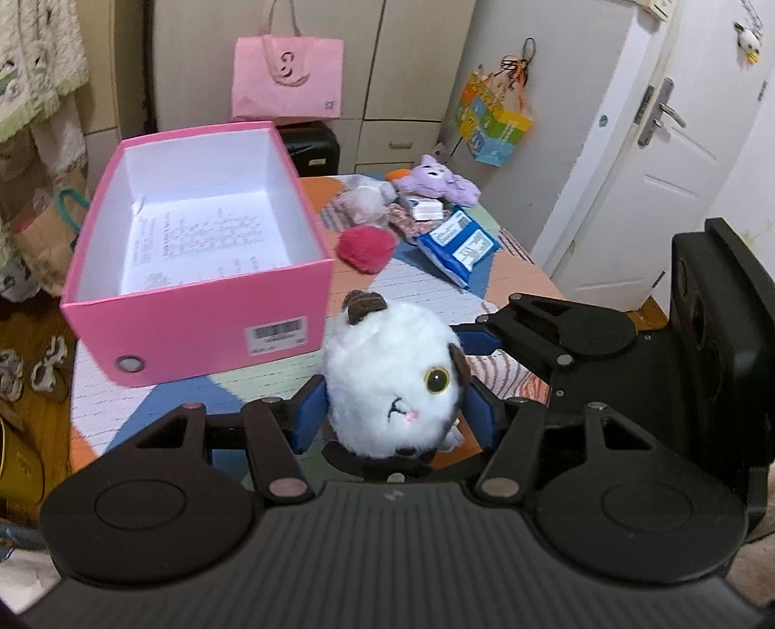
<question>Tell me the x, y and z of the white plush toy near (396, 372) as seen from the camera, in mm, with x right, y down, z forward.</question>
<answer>(2, 28, 134)</answer>
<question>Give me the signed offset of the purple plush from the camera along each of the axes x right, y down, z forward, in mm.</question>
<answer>(55, -161, 473)</answer>
